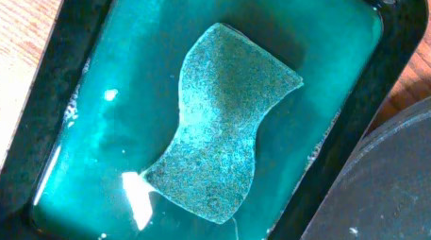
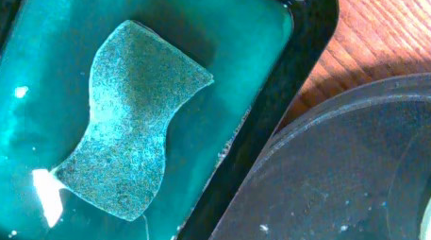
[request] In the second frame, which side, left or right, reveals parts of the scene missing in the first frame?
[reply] Right.
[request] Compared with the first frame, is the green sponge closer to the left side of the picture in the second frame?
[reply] Yes.
